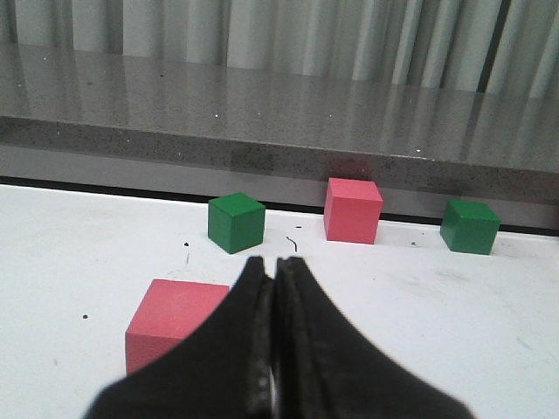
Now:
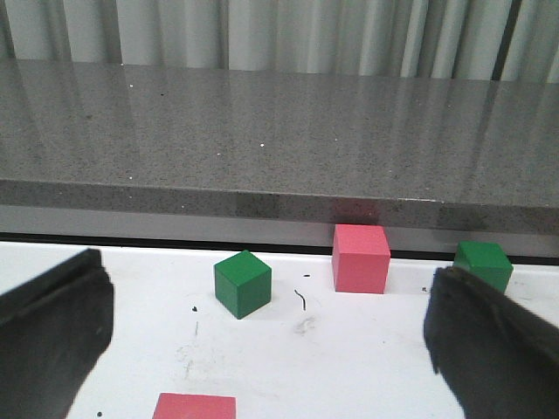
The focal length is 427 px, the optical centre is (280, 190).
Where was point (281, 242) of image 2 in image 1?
[274, 198]
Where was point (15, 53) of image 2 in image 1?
[18, 40]
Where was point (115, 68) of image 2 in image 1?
[116, 57]
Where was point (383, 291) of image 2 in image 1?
[373, 242]
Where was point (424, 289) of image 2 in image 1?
[413, 243]
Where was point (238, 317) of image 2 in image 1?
[230, 252]
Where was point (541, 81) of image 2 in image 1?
[523, 95]
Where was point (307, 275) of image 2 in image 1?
[298, 226]
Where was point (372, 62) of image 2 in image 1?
[365, 68]
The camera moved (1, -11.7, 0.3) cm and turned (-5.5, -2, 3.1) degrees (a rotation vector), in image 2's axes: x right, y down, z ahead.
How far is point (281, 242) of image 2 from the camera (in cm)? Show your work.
In image 1: (274, 198)
Lens distortion: small
With the camera's turn undone = (274, 198) rotated by (5.5, 2, -3.1) degrees = (288, 157)
Shift in y = 157 − 242 = -85 px
Pixels from centre = 157 − 190 = -33 px
Depth = (focal length × move down − pixels from centre × move ahead) / shift = (427 × (-11.7) − (-33) × 0.3) / (-85) = (-4995.9 − (-9.9)) / (-85) = -4986 / (-85) = 58.7 cm
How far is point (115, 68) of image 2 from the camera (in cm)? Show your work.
In image 1: (116, 57)
Lens distortion: small
With the camera's turn undone = (116, 57) rotated by (5.5, 2, -3.1) degrees = (119, 22)
Shift in y = 22 − 68 = -46 px
Pixels from centre = 22 − 190 = -168 px
Depth = (focal length × move down − pixels from centre × move ahead) / shift = (427 × (-11.7) − (-168) × 0.3) / (-46) = (-4995.9 − (-50.4)) / (-46) = -4945.5 / (-46) = 107.5 cm
